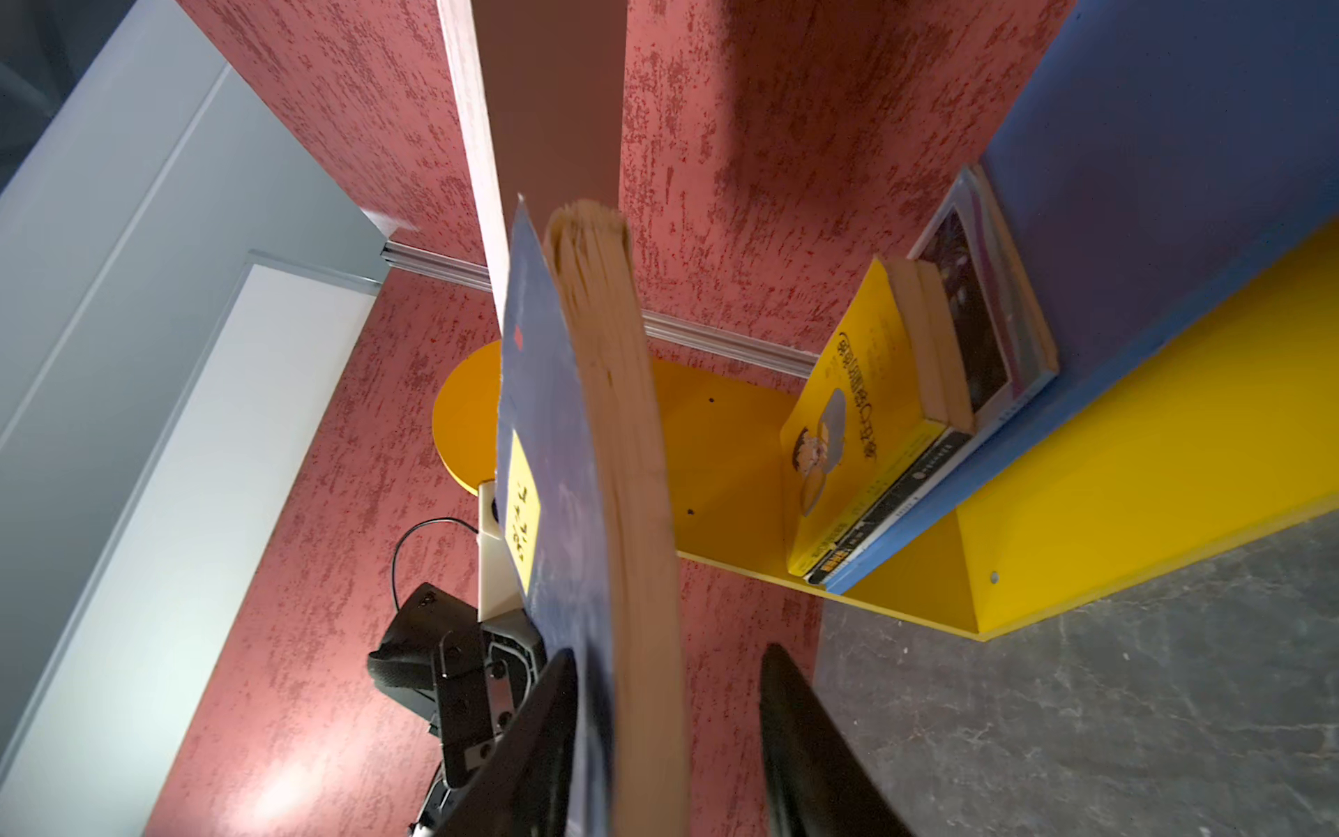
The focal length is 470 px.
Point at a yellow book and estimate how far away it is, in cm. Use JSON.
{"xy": [872, 411], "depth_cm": 30.8}
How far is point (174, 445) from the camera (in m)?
0.847
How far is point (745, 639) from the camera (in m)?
0.795
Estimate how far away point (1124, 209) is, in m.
0.195
